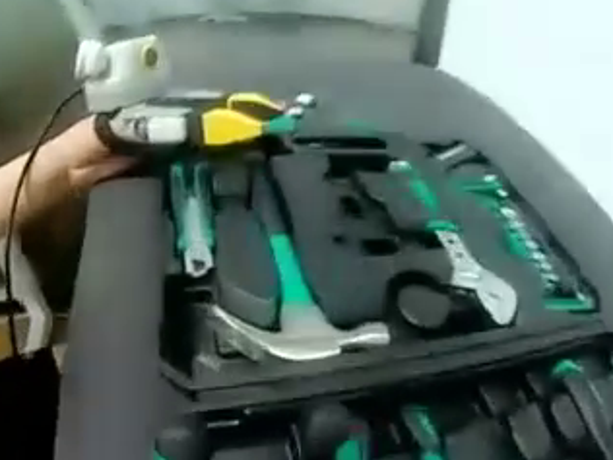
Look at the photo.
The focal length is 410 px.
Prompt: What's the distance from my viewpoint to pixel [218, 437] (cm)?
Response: 18.8 cm

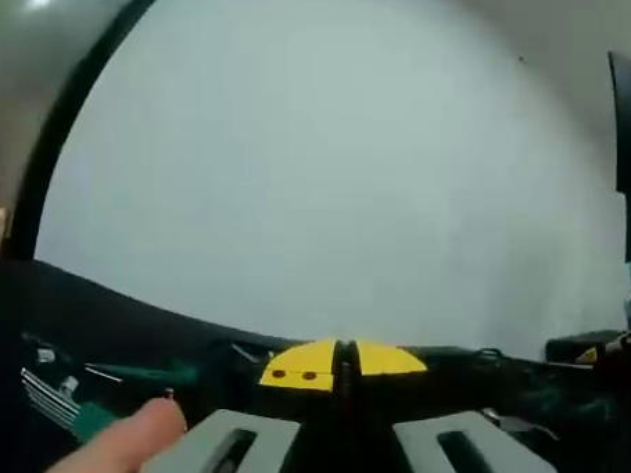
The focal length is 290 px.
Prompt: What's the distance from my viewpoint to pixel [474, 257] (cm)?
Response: 86.1 cm

